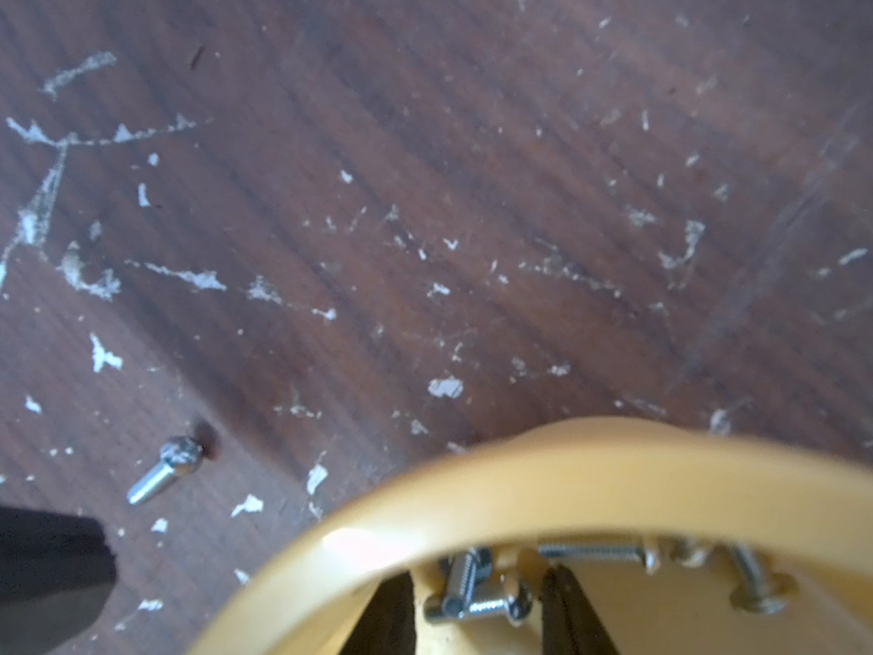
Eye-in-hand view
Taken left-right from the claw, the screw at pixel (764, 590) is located 54 mm right.
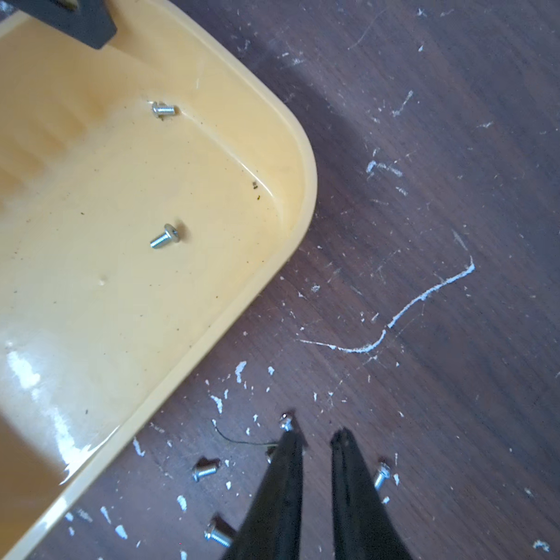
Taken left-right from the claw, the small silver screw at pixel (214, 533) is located 59 mm left.
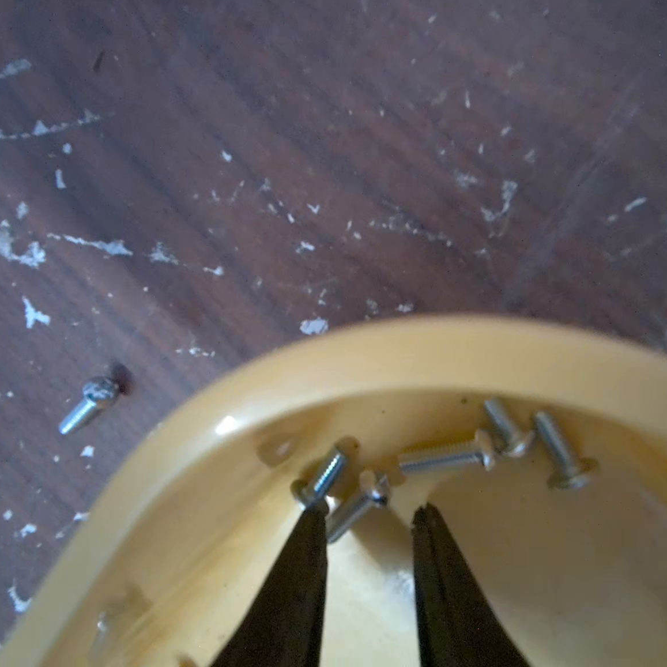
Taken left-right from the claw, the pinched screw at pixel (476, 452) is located 27 mm right.
